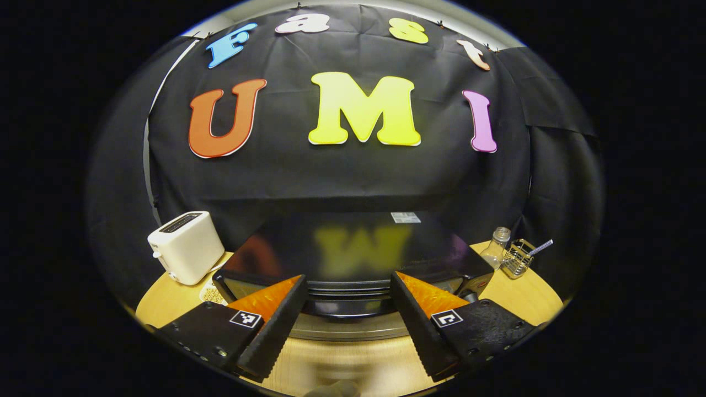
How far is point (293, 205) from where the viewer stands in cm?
50.2

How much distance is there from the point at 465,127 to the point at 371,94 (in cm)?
36.2

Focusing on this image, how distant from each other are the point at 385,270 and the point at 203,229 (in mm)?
487

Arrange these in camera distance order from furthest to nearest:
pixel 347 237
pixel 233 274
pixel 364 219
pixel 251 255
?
pixel 364 219
pixel 347 237
pixel 251 255
pixel 233 274

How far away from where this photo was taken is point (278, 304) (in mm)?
88

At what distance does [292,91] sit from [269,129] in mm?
162

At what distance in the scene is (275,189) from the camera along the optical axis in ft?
1.597

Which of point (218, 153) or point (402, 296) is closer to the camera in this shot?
point (402, 296)

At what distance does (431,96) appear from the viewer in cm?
47.1

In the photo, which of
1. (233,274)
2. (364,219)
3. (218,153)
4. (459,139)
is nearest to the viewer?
(233,274)

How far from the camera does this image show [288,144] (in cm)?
46.8

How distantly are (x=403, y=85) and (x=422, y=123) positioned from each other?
6.93 inches

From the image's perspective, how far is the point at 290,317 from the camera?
0.292ft

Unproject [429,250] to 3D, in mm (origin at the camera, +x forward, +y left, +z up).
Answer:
(194, -96, -66)

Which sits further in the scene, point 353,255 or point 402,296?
point 353,255

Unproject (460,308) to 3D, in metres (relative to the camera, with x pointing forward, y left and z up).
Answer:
(0.065, -0.060, -0.065)

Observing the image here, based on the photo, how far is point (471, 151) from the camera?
1.684 ft

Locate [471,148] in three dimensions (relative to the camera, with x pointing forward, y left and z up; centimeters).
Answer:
(50.9, -44.3, 22.6)

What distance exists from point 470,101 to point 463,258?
0.671 meters

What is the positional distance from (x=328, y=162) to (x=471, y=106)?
0.599 m

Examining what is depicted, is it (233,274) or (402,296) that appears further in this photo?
(233,274)

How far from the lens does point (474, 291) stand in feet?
0.491

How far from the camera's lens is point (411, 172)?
526 millimetres
